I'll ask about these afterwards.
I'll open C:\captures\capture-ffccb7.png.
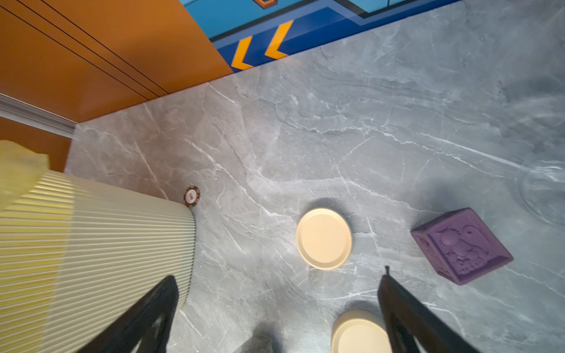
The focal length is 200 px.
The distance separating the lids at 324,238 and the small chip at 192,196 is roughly 27.6 cm.
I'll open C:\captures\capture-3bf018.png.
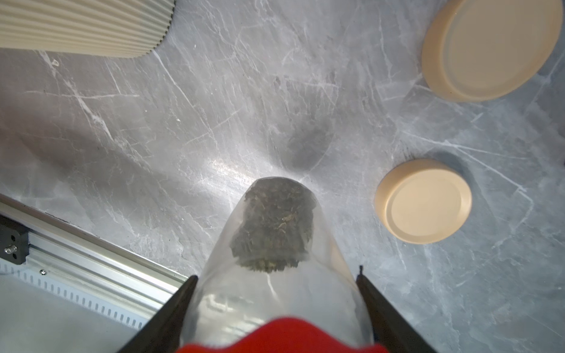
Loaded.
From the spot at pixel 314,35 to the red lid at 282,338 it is 20.0 cm.
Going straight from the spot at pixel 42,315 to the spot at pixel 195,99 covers 43.2 cm.
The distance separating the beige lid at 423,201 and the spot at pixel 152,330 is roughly 22.7 cm.
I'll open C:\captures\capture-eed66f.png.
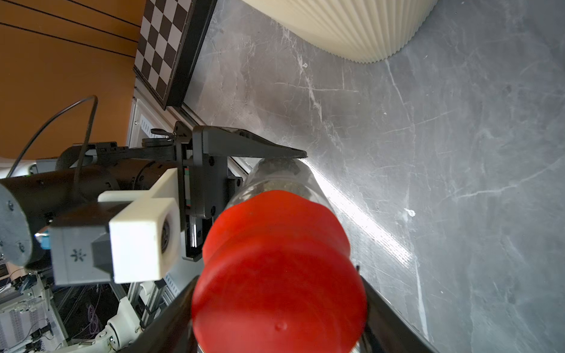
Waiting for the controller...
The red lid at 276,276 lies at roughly 6.5 cm from the camera.
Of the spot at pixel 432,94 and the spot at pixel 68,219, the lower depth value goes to the spot at pixel 68,219.
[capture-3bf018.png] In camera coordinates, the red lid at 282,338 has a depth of 5.7 cm.
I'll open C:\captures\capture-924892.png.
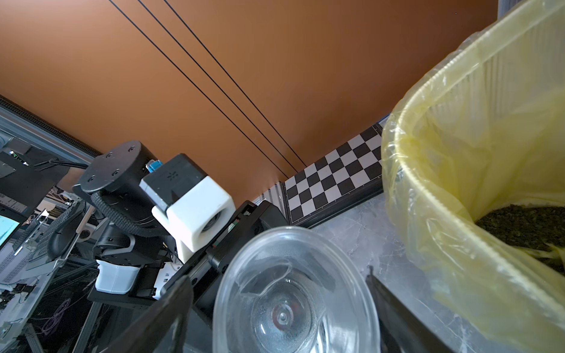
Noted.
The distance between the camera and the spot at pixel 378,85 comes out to 55.7 cm.
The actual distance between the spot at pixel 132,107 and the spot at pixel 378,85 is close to 62.9 cm.
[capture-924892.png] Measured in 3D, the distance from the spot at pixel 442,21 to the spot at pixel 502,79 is 44.6 cm.
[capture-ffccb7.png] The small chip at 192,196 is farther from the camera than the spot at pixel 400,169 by 11.4 cm.
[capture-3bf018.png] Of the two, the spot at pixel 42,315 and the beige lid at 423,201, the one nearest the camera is the beige lid at 423,201.
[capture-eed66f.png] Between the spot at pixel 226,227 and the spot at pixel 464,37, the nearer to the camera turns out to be the spot at pixel 226,227.
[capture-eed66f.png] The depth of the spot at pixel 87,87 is 48.5 cm.
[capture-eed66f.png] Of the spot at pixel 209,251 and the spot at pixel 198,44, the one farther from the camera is the spot at pixel 198,44.
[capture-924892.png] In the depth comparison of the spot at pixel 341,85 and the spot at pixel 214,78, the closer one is the spot at pixel 214,78.
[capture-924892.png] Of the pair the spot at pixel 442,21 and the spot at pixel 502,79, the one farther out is the spot at pixel 442,21.
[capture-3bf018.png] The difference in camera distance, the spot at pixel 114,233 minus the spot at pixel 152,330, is 21.3 cm.
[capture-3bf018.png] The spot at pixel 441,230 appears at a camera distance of 21.1 cm.
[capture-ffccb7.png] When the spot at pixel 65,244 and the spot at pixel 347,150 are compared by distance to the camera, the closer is the spot at pixel 65,244.
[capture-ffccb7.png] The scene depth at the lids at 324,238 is 29.5 cm.
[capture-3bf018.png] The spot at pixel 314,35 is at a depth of 17.6 cm.
